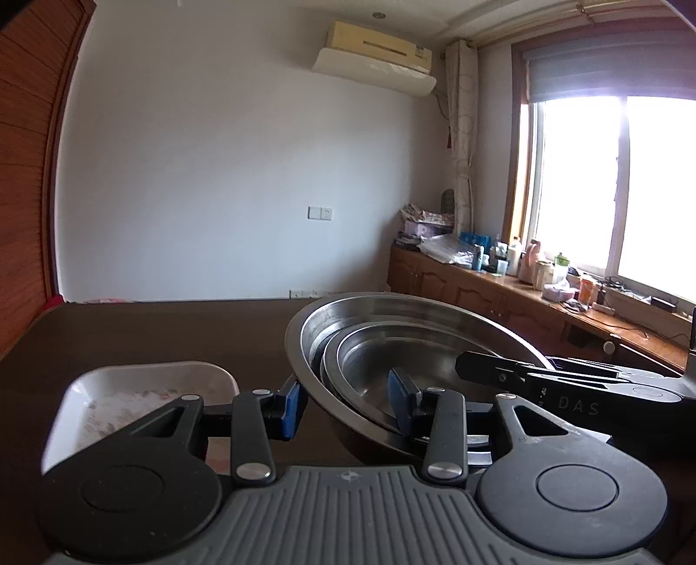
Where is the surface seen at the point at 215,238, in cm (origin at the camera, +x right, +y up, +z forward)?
(-96.8, 42.9, 211.2)

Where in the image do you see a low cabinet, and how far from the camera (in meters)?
[522,296], 1.344 meters

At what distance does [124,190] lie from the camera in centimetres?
175.9

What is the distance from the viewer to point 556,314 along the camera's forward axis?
1161 mm

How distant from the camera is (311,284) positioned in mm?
2449

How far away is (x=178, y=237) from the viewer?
2.013 metres

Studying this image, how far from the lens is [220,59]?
169.5cm

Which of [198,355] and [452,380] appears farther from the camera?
[198,355]

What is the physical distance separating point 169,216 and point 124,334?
198.2 cm

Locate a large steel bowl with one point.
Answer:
(313,343)

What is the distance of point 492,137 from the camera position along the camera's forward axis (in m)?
1.920

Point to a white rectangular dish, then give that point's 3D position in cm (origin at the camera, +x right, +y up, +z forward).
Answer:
(144, 387), at (-17.6, -7.6, 22.3)

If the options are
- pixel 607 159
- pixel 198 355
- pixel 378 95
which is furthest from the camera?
pixel 378 95

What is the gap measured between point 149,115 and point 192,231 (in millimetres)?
957

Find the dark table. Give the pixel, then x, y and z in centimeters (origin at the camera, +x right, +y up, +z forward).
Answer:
(174,335), at (-22.8, -4.8, 36.8)

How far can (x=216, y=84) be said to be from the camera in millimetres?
1755

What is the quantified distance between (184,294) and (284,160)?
4.018 feet

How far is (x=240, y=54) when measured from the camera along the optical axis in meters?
1.731

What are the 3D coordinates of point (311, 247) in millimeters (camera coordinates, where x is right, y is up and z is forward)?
(-295, 382, 2367)

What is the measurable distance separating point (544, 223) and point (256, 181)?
1.994 m

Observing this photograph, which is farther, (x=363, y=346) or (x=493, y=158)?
(x=493, y=158)
